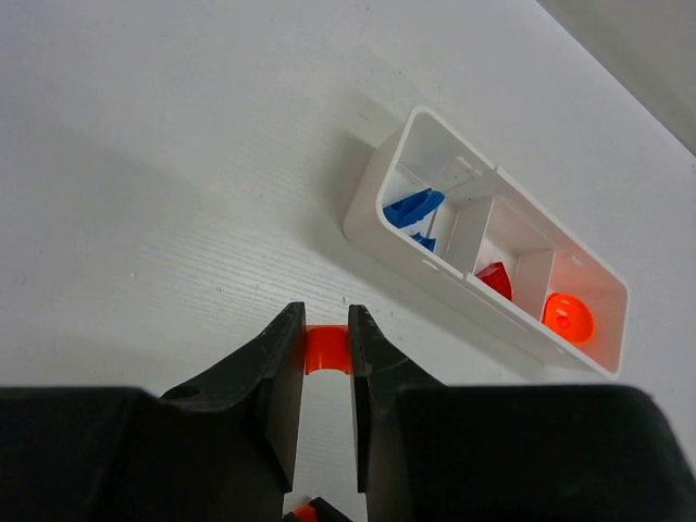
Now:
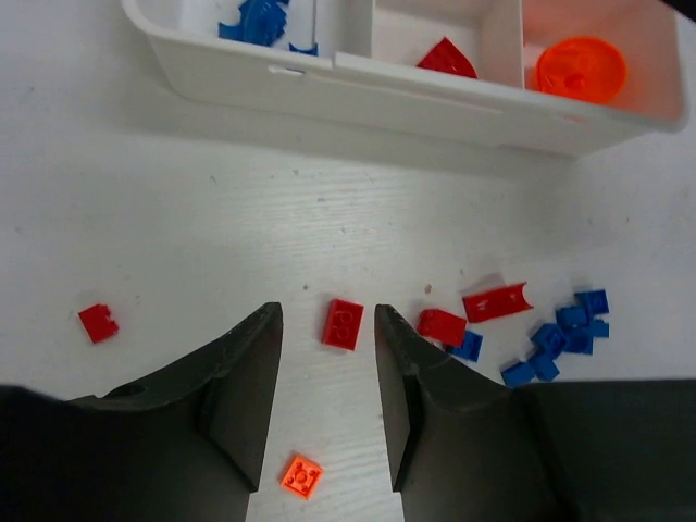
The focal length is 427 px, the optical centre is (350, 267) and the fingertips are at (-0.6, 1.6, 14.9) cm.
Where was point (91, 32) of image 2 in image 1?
[306, 173]
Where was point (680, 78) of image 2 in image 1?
[621, 350]
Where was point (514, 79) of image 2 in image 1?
[537, 312]
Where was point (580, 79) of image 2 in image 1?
[565, 321]
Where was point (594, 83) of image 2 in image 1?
[573, 328]
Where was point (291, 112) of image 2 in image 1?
[403, 274]
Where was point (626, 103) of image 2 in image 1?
[587, 350]
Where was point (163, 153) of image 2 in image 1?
[321, 270]
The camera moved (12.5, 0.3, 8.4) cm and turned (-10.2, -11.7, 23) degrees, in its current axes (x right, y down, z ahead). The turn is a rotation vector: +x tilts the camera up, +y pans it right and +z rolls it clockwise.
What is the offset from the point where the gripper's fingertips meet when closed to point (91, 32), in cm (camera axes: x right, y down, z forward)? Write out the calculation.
Match in image 1: (306, 173)
Lens distortion: small
With the camera's turn undone = (306, 173) rotated by (10.2, 11.7, -23) degrees = (341, 101)
Parallax in x = 341 − 91 = 250 px
Pixels from centre = 341 − 350 = -9 px
Depth = (focal length × move right − pixels from centre × move ahead) / parallax = (427 × 12.5 − (-9) × 8.4) / 250 = (5337.5 − (-75.6)) / 250 = 5413.1 / 250 = 21.7 cm
Right of the camera ≈ -13.4 cm
Down from the camera ≈ -12.1 cm
From the fingertips = (right, down, depth) − fingertips = (-13.4, -12.1, 21.7) − (-0.6, 1.6, 14.9) = (-12.8, -13.7, 6.8) cm
Between the fingers? no
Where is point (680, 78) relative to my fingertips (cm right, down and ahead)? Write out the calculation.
Match in image 1: (621, 350)
Lens distortion: small
With the camera's turn undone = (621, 350) rotated by (10.2, 11.7, -23) degrees = (761, 131)
Parallax in x = 761 − 680 = 81 px
Pixels from centre = 761 − 350 = 411 px
Depth = (focal length × move right − pixels from centre × move ahead) / parallax = (427 × 12.5 − 411 × 8.4) / 81 = (5337.5 − 3452.4) / 81 = 1885.1 / 81 = 23.3 cm
Right of the camera ≈ 18.2 cm
Down from the camera ≈ -10.4 cm
From the fingertips = (right, down, depth) − fingertips = (18.2, -10.4, 23.3) − (-0.6, 1.6, 14.9) = (18.8, -12.0, 8.4) cm
Between the fingers? no
